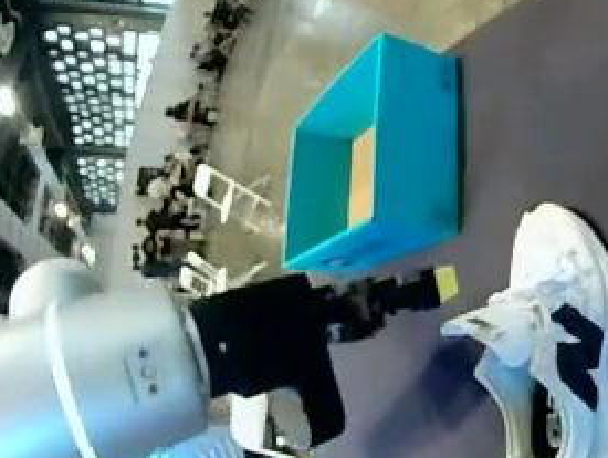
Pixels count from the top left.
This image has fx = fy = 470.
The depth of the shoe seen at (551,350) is 34.0 centimetres.
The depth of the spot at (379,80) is 62.4 centimetres.
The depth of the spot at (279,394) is 29.7 centimetres.
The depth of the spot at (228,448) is 328.0 centimetres.
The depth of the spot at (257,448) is 196.5 centimetres.
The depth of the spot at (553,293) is 36.9 centimetres.
